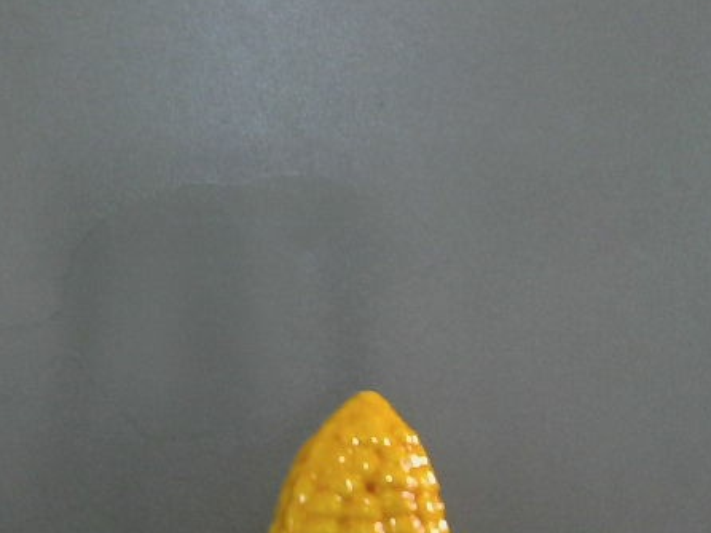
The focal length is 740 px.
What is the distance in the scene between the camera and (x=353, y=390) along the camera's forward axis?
0.625 feet

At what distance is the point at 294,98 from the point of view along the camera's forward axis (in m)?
0.218

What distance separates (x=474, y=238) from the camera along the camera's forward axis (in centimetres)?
21.1

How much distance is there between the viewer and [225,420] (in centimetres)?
18.3

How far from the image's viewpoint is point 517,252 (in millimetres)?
211

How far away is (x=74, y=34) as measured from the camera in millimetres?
215

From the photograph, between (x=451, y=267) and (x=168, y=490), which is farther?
(x=451, y=267)

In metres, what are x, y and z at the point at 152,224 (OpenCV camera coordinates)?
(-0.056, -0.012, 0.198)

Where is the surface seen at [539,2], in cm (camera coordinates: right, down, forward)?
(5.8, -8.4, 24.3)

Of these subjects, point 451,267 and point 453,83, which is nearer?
point 451,267

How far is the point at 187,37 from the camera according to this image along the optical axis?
220 mm

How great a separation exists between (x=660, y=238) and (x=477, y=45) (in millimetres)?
80

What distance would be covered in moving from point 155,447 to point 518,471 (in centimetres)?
9.2

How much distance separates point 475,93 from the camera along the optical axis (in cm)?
22.8

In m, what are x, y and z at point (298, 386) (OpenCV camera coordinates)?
(-0.015, 0.031, 0.189)

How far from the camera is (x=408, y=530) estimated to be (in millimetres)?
145

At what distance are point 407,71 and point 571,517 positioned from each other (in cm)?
13.4

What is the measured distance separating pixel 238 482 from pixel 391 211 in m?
0.085

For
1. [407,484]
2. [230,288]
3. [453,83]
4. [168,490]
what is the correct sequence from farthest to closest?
[453,83] → [230,288] → [168,490] → [407,484]

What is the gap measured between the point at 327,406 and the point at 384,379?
1.7cm

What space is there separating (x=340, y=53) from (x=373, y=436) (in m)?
0.123

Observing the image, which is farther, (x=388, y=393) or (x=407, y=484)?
(x=388, y=393)

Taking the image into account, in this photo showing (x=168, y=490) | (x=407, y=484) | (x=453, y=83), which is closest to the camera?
(x=407, y=484)
